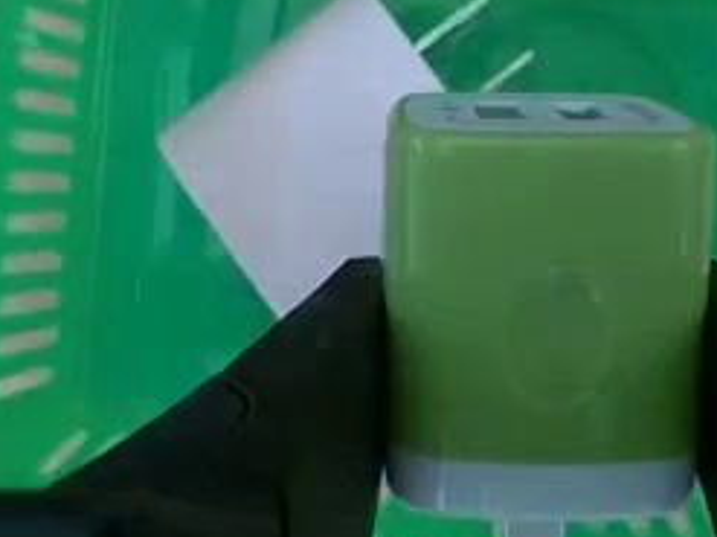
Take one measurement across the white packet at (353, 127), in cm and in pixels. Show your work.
True size ~ 4.1 cm
Edges: (216, 230), (430, 70)
Size in the image = sqrt((430 - 216)**2 + (230 - 70)**2) = 267 px
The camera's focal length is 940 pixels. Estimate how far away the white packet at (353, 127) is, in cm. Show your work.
Distance from the camera = focal length * true size / size in the image = 940 * 4.1 / 267 = 14.4 cm
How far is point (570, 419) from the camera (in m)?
0.087
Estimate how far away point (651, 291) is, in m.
0.086
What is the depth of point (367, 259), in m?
0.104
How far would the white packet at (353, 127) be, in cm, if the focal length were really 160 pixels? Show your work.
Distance from the camera = focal length * true size / size in the image = 160 * 4.1 / 267 = 2.5 cm
